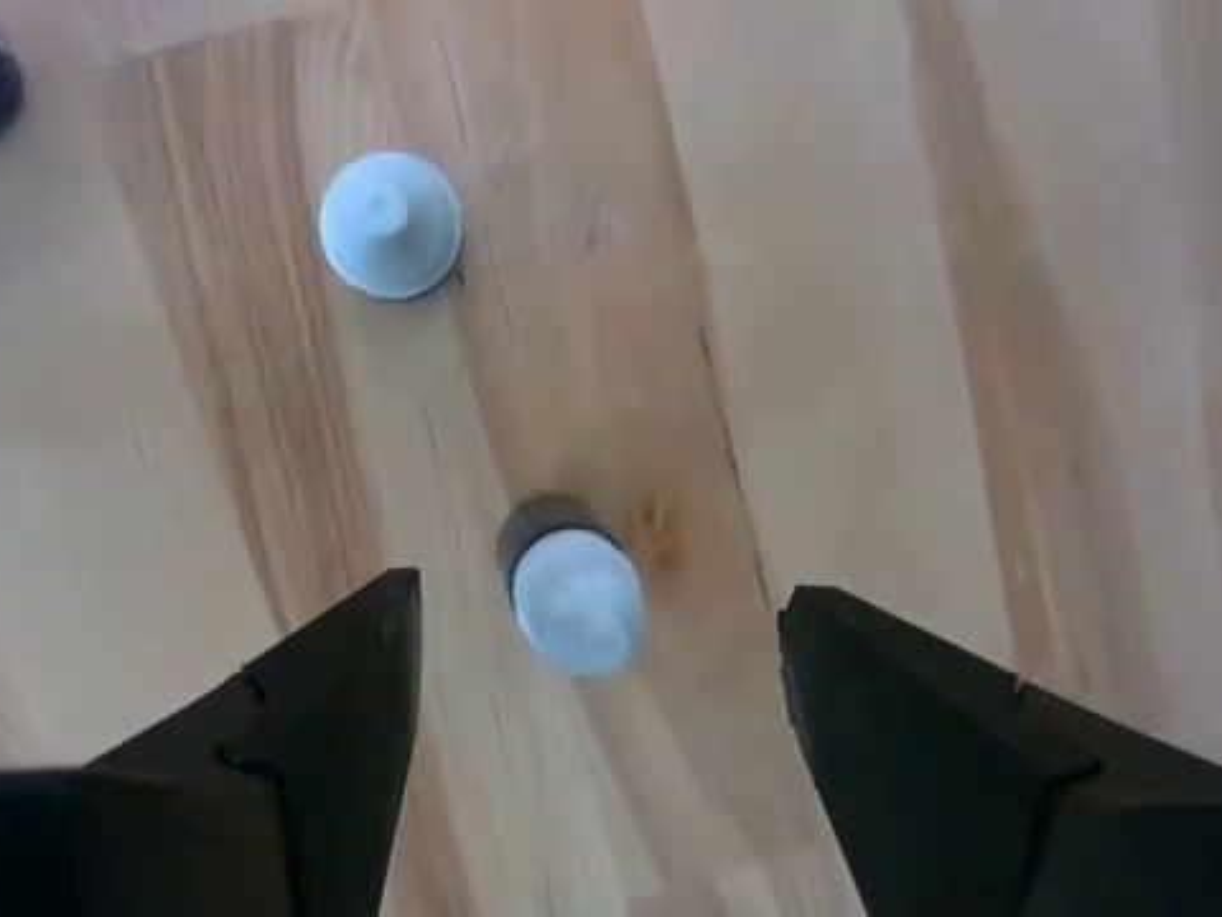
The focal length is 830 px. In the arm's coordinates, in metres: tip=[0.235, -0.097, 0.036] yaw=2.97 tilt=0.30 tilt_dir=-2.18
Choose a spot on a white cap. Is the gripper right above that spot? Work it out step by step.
White cap: at (576, 604)
Going straight down, the gripper lands at: (612, 609)
Error right in the picture ≈ -0.005 m
Error up in the picture ≈ 0.002 m
Picture right, in the arm's axes = (cos(yaw), sin(yaw)) = (cos(2.97), sin(2.97)) = (-0.985, 0.171)
Picture up, in the arm's axes = (-sin(yaw), cos(yaw)) = (-0.171, -0.985)
Move = error right × picture right + error up × picture up = -0.005 × (-0.985, 0.171) + 0.002 × (-0.171, -0.985) = (0.005, -0.003) m
New position = tip + move = (0.235, -0.097) + (0.005, -0.003) = (0.240, -0.100) m
Length of the move = √(0.005² + (-0.003)²) = 0.006 m
Lined up (within 0.02 m)? 0.006 < 0.02, so yes
